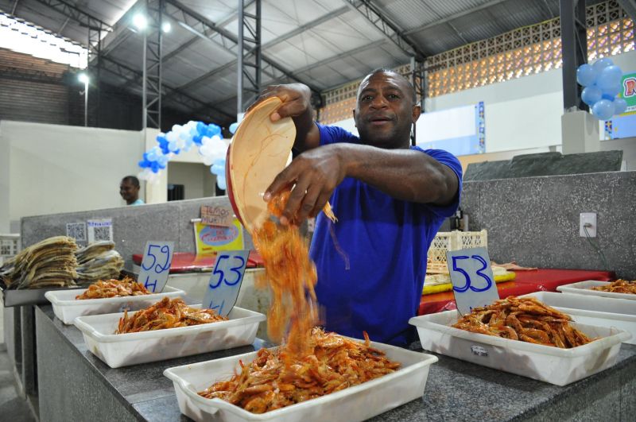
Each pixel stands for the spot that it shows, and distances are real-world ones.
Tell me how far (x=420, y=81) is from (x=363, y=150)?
988 cm

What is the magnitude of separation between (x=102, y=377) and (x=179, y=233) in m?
2.78

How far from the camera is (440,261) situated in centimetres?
279

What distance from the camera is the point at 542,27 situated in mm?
8320

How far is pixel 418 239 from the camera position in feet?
4.94

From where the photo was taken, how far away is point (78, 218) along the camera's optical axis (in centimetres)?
321

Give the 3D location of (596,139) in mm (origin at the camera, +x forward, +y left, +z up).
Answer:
(6023, -3578, 919)

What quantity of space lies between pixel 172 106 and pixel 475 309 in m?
18.2

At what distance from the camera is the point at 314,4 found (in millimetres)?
9422

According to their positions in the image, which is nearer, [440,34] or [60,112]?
[440,34]

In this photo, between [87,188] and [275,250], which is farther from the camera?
[87,188]

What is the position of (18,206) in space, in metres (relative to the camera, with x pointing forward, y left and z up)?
(8.73, 5.57, 0.09)

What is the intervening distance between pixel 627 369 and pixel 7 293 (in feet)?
7.71

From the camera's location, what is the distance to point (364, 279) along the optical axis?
4.88ft

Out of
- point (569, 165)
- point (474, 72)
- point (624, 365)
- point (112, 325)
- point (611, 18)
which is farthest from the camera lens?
point (474, 72)

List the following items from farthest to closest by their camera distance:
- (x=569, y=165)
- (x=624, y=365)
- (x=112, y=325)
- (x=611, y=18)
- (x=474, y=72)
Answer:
(x=474, y=72) > (x=611, y=18) > (x=569, y=165) > (x=112, y=325) > (x=624, y=365)

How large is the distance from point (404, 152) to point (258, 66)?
9.19 m

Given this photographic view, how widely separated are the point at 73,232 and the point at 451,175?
282 cm

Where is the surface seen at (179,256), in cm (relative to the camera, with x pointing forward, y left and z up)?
(371, 110, -36)

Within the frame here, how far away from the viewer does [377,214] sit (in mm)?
1493

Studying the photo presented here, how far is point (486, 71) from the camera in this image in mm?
9141

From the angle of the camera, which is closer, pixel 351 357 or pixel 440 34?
pixel 351 357

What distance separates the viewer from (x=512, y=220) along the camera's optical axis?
10.3 feet
